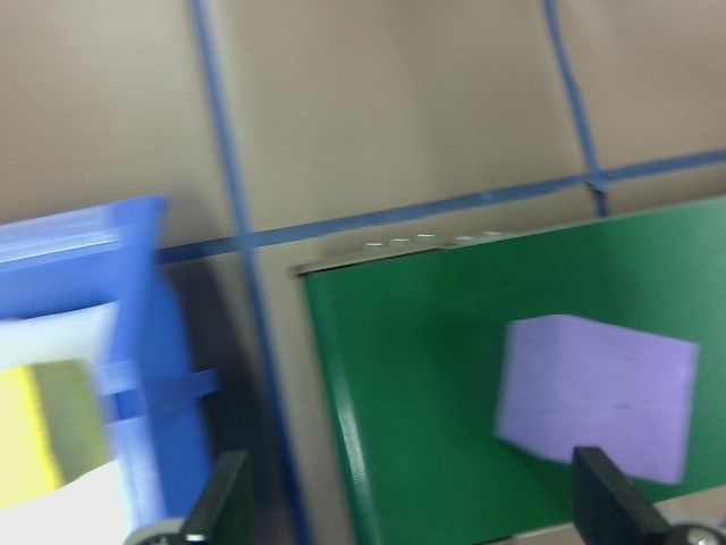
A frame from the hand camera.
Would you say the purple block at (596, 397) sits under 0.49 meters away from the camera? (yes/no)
yes

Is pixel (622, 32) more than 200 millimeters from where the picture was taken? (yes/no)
yes

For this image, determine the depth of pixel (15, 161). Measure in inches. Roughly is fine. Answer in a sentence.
Pixel (15, 161) lies at roughly 13 inches from the camera.

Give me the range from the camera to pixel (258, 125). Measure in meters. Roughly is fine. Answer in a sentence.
The z-distance from the camera to pixel (258, 125) is 0.35 meters.

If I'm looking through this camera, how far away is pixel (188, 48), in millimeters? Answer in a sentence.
Relative to the camera, pixel (188, 48) sits at a depth of 353 millimeters.

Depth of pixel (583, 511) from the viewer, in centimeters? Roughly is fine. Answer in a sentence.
From the viewpoint of this photo, pixel (583, 511) is 13 centimeters away.

